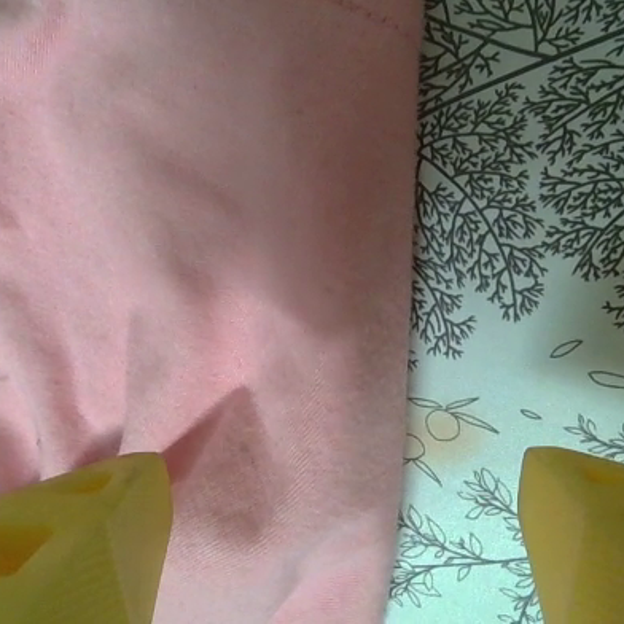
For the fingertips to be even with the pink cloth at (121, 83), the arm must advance 49 millimetres.
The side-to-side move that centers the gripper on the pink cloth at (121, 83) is 41 millimetres to the left.
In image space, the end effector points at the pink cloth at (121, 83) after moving up.
